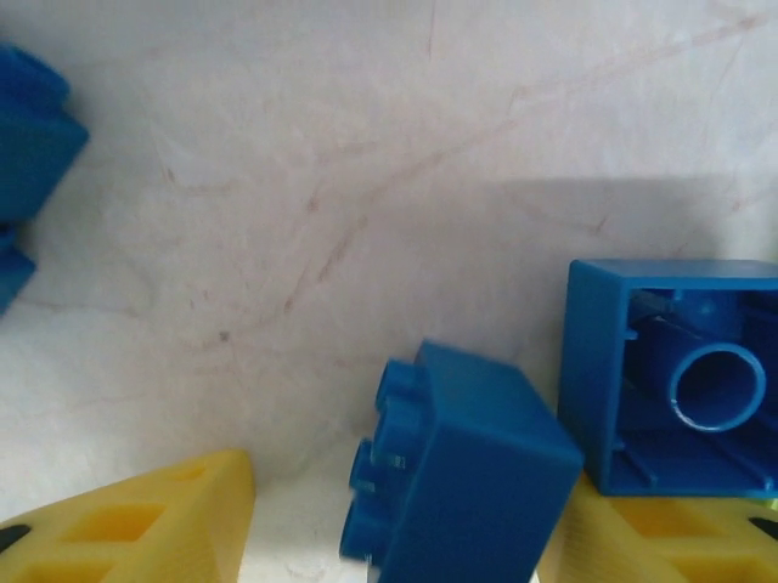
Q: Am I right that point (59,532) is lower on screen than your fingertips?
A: yes
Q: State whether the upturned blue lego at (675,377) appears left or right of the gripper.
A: right
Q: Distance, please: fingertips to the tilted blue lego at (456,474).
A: 3.8 centimeters
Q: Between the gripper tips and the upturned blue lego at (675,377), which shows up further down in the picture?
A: the gripper tips
